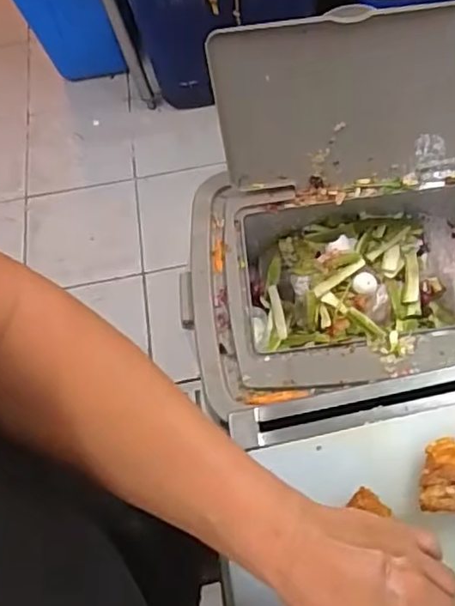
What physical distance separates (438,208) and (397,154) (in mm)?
198

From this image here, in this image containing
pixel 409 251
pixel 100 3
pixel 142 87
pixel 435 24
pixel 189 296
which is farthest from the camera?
pixel 142 87

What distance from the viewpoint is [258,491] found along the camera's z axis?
0.438 m

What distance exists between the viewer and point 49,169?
180.2 centimetres

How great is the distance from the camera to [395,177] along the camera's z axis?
84.3 cm

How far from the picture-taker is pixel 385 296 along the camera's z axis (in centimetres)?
92.6

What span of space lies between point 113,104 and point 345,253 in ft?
3.920

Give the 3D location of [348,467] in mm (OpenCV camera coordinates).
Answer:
(103, 138, 533)

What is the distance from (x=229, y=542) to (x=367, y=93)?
1.906ft

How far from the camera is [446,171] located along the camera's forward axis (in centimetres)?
83.6

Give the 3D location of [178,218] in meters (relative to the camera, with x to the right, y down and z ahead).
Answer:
(-0.129, -0.231, 1.687)

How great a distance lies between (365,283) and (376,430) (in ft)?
1.342

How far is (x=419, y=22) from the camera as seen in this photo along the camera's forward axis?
0.699 metres

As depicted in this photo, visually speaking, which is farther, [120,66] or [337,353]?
[120,66]

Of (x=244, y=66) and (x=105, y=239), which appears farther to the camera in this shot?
(x=105, y=239)

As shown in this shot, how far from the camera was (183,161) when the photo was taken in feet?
5.798

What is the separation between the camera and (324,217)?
99.3 centimetres

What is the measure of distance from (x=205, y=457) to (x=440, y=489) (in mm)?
199

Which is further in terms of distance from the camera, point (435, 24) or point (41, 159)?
point (41, 159)

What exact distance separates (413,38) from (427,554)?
1.896 feet

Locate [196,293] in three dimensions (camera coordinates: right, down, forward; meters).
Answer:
(-0.040, -0.014, 0.848)

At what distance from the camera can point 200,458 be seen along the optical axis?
1.393 feet

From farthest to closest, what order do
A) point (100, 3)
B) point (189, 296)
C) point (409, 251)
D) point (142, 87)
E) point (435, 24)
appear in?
1. point (142, 87)
2. point (100, 3)
3. point (409, 251)
4. point (189, 296)
5. point (435, 24)
